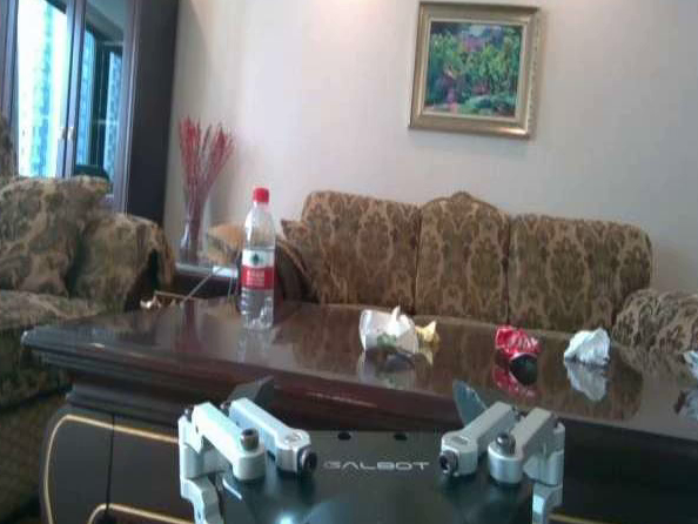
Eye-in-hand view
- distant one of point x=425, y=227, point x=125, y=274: Point x=425, y=227.
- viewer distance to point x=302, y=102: 9 feet.
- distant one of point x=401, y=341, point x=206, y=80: Point x=206, y=80.
